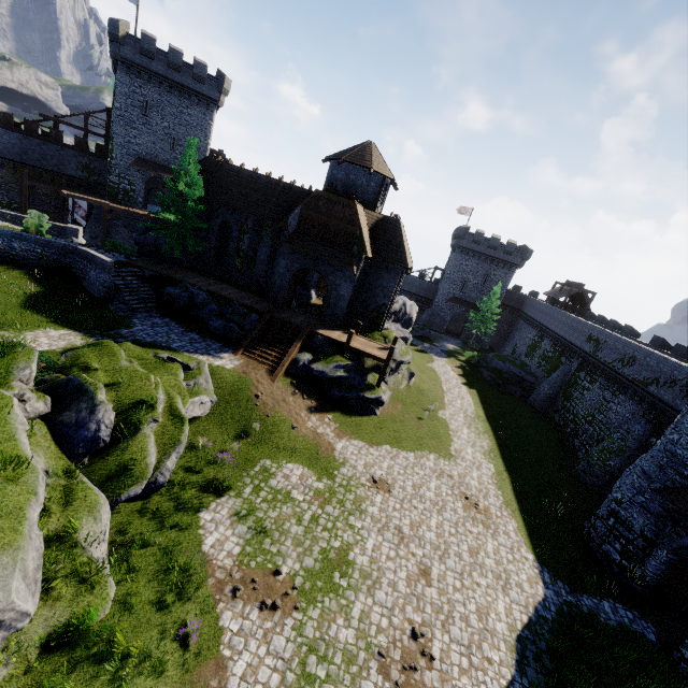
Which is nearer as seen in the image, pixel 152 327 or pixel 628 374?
pixel 152 327

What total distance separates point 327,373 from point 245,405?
18.7ft

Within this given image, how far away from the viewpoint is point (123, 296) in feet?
74.8

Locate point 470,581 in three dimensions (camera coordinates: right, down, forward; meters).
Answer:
(5.16, 9.68, 14.05)

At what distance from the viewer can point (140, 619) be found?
9.16 metres

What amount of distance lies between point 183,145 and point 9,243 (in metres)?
25.9

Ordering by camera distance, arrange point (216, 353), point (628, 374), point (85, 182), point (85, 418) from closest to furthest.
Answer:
point (85, 418), point (216, 353), point (628, 374), point (85, 182)

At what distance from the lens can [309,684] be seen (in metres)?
9.34

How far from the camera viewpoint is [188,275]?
2708 cm

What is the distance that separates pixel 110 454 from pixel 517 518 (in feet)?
65.1

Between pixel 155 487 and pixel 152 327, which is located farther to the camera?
pixel 152 327

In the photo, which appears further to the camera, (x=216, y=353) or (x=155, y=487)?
(x=216, y=353)

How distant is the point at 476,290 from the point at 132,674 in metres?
57.9

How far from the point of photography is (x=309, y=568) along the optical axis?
12.4m

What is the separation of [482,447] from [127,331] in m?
24.6

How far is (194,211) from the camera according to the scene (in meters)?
27.2

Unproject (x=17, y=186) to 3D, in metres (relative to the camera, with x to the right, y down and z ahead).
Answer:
(-35.09, -16.94, 37.00)

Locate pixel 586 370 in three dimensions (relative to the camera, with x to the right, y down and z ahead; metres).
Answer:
(23.47, 2.55, 33.31)

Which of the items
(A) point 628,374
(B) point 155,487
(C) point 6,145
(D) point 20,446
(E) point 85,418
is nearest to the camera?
(D) point 20,446

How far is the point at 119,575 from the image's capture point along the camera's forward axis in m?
10.1

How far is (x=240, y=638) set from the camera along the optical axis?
9.81 m

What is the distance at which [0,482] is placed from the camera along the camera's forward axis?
8117mm

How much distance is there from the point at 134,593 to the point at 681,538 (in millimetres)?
22074
